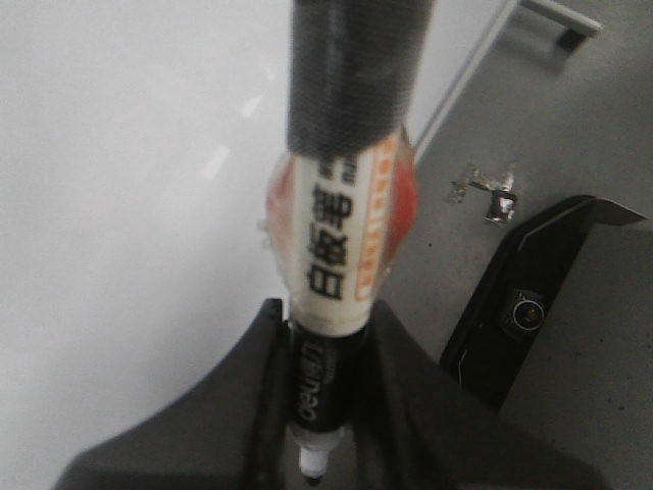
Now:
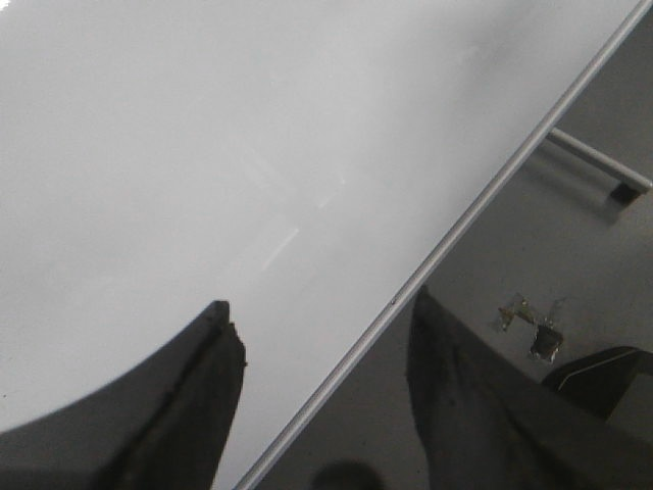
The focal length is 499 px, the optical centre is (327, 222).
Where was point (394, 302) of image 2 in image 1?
hidden
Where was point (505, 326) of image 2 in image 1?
[460, 198]
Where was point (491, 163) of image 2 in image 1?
[451, 48]
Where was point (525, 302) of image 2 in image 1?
[478, 170]
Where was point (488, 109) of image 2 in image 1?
out of view
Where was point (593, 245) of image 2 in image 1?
[540, 98]
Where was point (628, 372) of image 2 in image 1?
[584, 224]
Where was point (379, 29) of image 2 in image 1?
out of view
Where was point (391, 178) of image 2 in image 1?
hidden
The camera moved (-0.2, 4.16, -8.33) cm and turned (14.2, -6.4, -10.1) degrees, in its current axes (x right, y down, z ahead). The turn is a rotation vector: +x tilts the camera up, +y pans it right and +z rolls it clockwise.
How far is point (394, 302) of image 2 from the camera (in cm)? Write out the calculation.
In image 1: hidden, so can't triangulate
Depth by eye ≈ 45.8 cm
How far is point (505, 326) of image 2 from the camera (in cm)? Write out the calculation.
In image 1: (460, 198)
Lens distortion: small
Without the rotation = (460, 198) rotated by (-14.2, 6.4, 10.1) degrees = (517, 355)
Disparity in y = 355 - 326 = 29 px
Pixels from centre = 355 - 222 = 133 px
Depth = (focal length * move down - pixels from centre * move ahead) / disparity = (499 * 4.16 - 133 * (-8.33)) / 29 = (2075.84 - (-1107.89)) / 29 = 3183.73 / 29 = 109.8 cm
